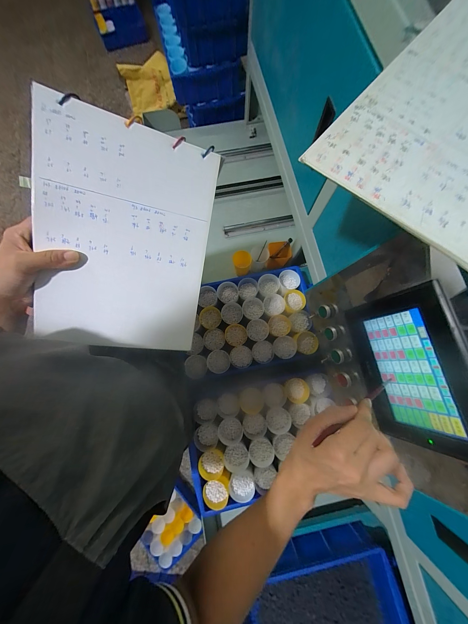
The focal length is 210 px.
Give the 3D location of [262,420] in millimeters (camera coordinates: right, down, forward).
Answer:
(77, 288, 555)

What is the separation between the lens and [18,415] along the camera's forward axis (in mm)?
174

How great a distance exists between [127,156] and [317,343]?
22.40 inches

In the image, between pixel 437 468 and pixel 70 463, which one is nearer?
pixel 70 463

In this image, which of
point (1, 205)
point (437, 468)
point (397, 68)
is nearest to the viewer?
point (397, 68)

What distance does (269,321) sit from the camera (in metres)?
0.621

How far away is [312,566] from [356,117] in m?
0.825

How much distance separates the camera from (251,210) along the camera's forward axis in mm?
839

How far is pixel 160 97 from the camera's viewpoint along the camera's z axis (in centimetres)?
137.9

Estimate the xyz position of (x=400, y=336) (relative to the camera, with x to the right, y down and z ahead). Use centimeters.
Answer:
(22.7, 3.4, 28.5)

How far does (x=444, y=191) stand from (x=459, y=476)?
1.057 feet

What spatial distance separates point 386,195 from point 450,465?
331 millimetres

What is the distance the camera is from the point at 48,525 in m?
0.141

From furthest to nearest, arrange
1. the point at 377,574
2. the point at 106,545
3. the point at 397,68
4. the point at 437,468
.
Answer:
the point at 377,574, the point at 437,468, the point at 397,68, the point at 106,545

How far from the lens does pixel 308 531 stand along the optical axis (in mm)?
558

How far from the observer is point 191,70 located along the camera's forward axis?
816 millimetres

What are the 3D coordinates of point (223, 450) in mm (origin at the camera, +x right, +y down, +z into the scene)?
(-28, 360, 545)

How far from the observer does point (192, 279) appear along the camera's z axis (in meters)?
0.321

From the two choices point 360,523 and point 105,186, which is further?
point 360,523

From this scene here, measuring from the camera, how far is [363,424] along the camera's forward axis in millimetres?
238

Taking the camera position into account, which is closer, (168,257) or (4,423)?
(4,423)

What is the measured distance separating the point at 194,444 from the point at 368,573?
0.552 m

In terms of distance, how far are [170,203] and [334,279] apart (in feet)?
1.913
